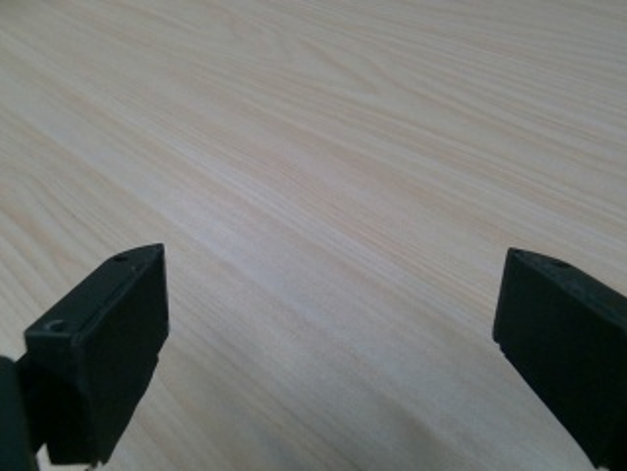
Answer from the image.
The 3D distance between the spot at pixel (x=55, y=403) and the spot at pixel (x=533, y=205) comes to 0.185 m.
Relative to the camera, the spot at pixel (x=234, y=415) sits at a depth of 0.126 m.
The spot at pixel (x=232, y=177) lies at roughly 0.188 m from the camera.
